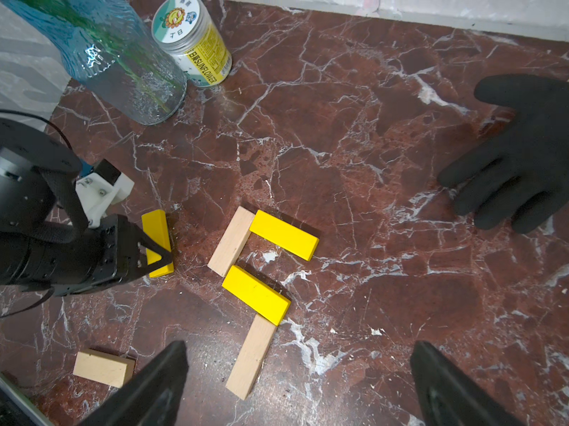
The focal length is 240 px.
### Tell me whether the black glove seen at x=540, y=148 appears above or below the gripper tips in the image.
Above.

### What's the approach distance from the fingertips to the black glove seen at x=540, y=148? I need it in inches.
7.8in.

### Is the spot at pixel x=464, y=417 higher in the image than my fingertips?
No.

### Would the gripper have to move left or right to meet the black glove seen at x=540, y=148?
Right.

